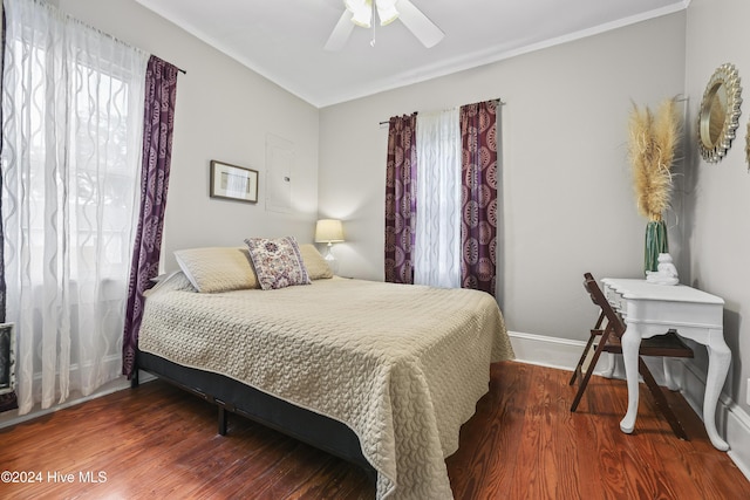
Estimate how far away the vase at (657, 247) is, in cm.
208.6
